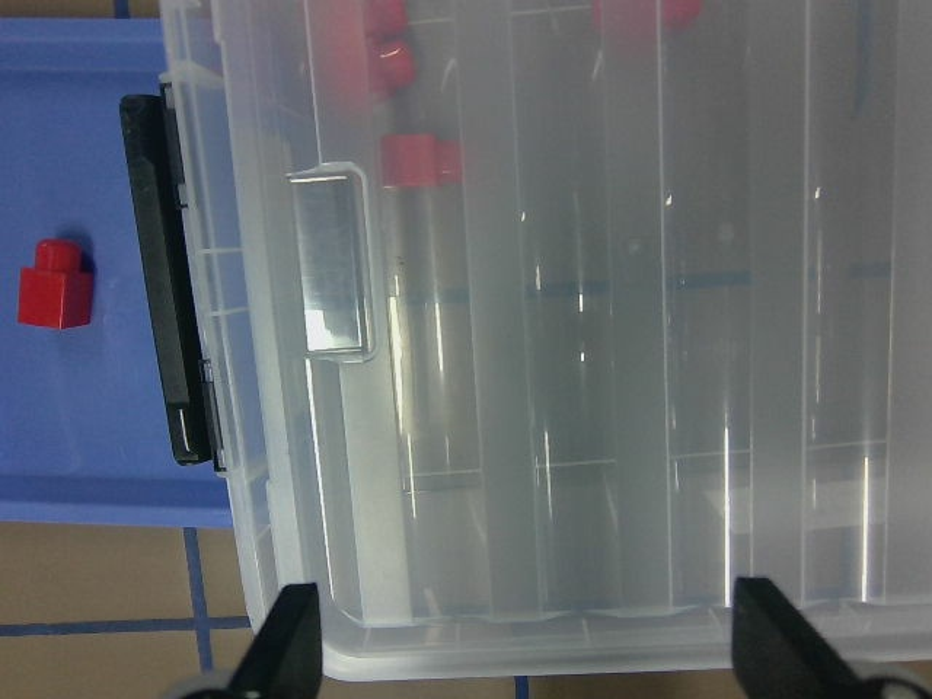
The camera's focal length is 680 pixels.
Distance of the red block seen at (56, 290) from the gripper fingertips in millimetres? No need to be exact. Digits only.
413
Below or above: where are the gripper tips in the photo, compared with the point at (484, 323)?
Below.
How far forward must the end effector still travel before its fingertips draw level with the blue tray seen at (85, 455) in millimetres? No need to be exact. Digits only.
322
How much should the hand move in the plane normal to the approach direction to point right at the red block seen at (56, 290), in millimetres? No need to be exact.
287 left; 66 up
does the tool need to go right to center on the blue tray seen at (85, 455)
Nope.
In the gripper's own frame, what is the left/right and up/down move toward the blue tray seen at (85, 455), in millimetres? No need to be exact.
294 left; 54 down
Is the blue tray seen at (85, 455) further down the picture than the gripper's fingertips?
Nope.
